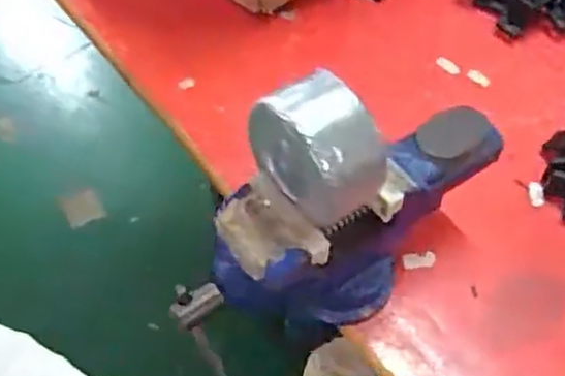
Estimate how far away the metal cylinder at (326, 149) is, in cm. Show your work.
Opposite edges: (282, 86), (358, 210)
Actual size ≈ 6.6 cm
Size in the image = sqrt((358 - 282)^2 + (210 - 86)^2) = 145 px
Focal length ≈ 720 px
Distance from the camera = focal length * actual size / size in the image = 720 * 6.6 / 145 = 32.8 cm
